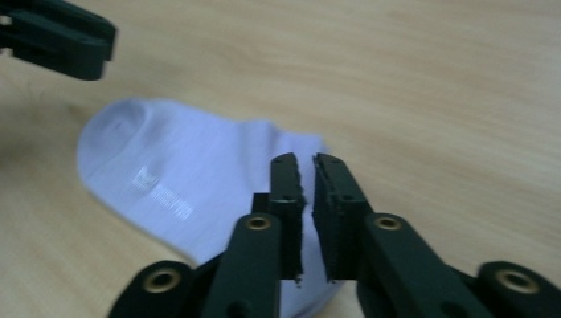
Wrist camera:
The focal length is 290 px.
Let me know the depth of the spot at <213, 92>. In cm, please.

Close to 21.9 cm.

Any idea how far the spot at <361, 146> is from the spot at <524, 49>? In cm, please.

Best guess: 15.3 cm.

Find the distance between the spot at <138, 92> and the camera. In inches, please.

The spot at <138, 92> sits about 9.0 in away.

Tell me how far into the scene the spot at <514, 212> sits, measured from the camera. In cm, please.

Estimated at 13.5 cm.

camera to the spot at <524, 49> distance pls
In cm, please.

The camera is 20.8 cm from the spot at <524, 49>.

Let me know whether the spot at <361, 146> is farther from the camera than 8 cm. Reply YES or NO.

YES

